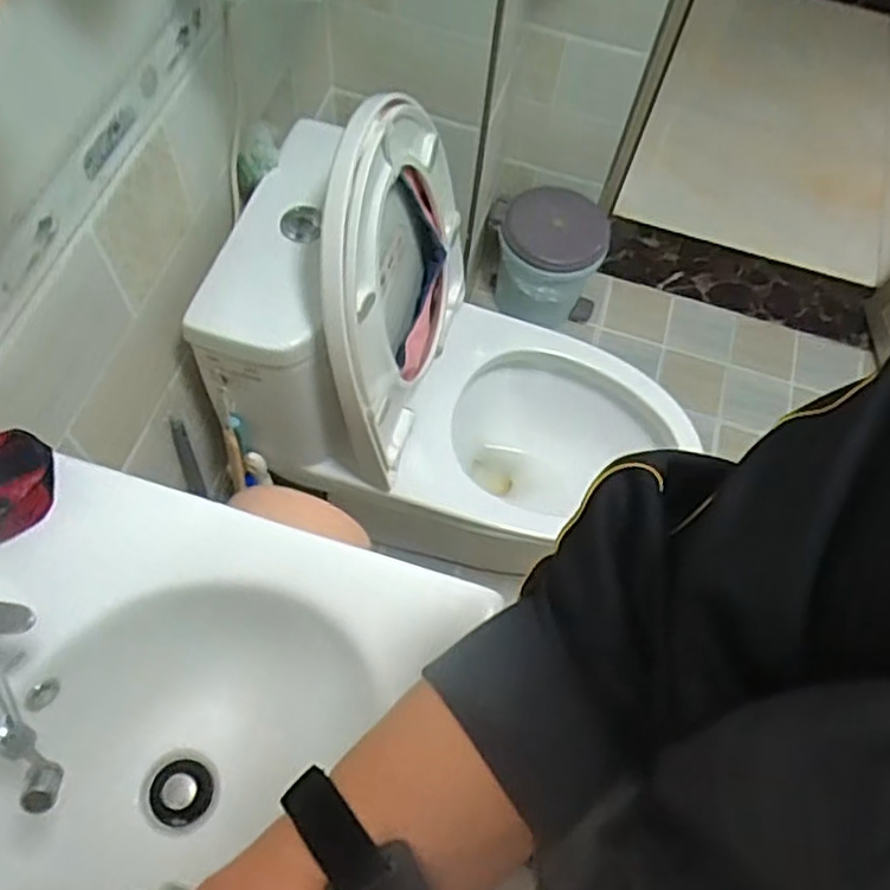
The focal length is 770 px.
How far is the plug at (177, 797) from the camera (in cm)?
72.3
